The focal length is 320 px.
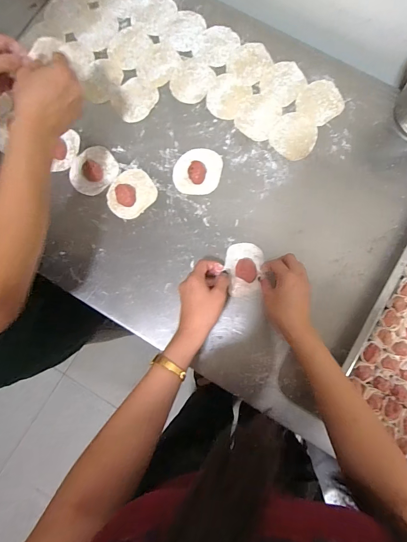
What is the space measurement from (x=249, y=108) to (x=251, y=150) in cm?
8.1

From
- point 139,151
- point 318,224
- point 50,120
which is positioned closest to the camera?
point 50,120

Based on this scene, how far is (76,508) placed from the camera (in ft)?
1.01

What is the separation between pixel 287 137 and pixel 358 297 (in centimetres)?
30.3

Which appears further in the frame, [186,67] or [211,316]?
[186,67]

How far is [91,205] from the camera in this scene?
577 millimetres

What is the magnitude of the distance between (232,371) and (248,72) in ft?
1.74

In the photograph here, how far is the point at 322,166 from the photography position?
53.0 cm

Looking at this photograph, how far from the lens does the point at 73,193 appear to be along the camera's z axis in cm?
58.3

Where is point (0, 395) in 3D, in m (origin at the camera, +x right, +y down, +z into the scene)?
(-0.766, 0.477, 1.364)

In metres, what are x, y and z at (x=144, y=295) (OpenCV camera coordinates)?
(-0.094, 0.039, 0.549)

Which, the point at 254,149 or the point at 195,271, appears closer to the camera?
the point at 195,271

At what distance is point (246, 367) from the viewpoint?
50.8 centimetres

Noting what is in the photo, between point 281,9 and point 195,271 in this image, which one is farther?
point 281,9

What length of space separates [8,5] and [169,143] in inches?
16.50

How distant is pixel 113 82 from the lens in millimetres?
605

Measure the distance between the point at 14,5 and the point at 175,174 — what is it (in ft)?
1.51

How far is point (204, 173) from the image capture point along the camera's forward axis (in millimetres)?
556

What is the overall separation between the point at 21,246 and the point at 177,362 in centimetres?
22.5

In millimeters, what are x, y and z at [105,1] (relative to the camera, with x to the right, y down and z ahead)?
(-183, -519, 633)

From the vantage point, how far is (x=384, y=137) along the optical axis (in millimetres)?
526

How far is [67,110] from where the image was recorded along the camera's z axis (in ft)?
1.44

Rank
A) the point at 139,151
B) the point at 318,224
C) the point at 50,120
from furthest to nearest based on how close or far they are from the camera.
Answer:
1. the point at 139,151
2. the point at 318,224
3. the point at 50,120
